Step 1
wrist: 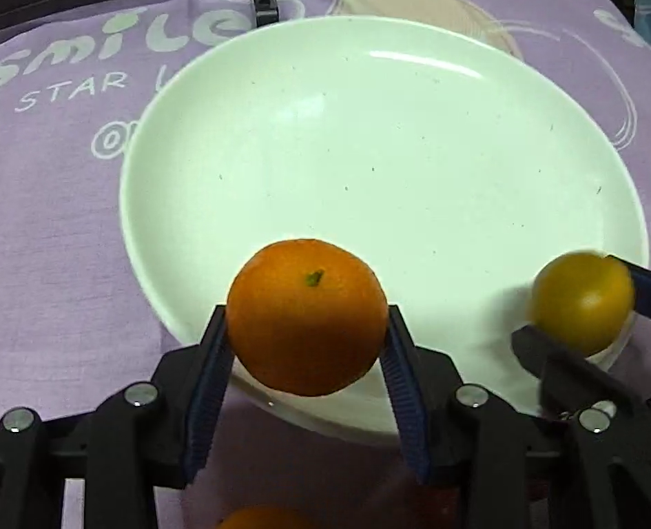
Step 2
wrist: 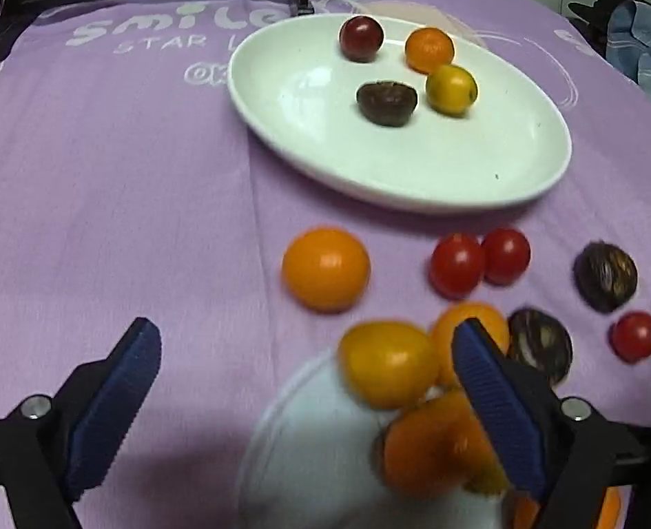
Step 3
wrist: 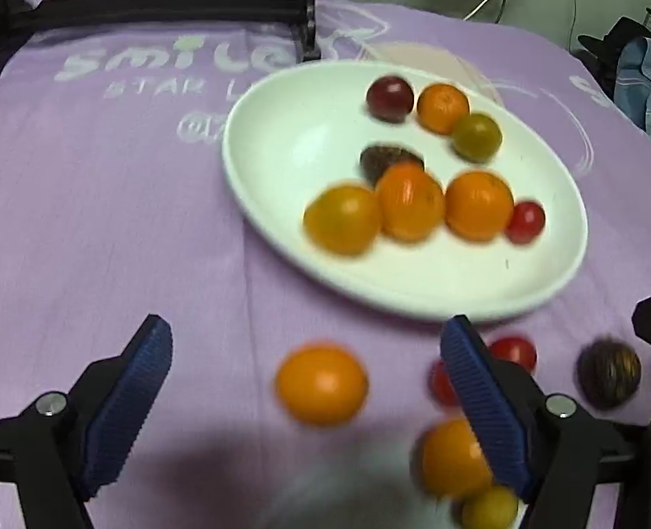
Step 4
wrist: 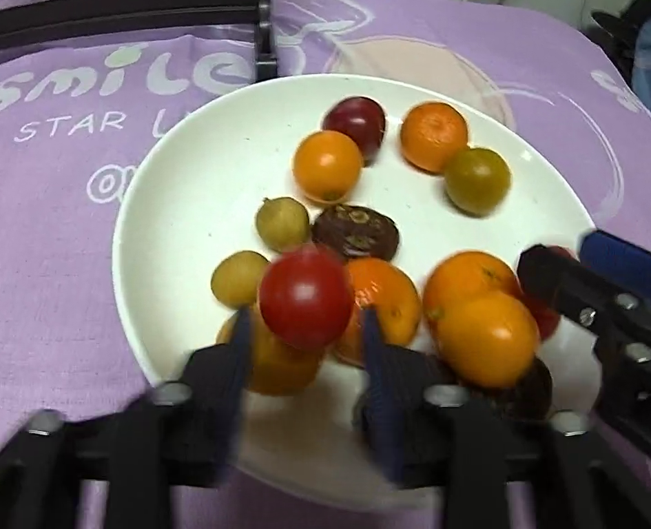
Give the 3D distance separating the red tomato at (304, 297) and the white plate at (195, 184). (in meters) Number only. 0.132
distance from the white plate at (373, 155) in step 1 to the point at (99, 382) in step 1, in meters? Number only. 0.171
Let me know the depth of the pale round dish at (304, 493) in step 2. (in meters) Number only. 0.147
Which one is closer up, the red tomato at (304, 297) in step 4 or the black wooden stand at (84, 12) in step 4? red tomato
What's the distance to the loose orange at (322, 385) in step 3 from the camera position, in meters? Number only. 0.163
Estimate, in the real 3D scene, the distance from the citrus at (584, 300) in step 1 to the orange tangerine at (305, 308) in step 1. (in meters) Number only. 0.089
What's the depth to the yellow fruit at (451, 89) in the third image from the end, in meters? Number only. 0.282
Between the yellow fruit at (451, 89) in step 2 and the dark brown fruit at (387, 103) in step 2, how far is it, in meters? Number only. 0.057
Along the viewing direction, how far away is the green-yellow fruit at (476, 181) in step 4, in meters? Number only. 0.223
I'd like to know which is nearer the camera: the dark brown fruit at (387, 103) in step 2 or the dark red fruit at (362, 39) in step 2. dark brown fruit
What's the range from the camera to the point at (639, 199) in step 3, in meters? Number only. 0.327
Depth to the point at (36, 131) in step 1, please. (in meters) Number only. 0.209
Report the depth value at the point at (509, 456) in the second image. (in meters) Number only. 0.081
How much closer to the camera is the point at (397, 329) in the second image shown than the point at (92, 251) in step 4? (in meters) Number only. 0.034
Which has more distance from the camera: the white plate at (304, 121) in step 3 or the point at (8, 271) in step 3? white plate at (304, 121) in step 3
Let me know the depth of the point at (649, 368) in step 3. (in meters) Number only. 0.219
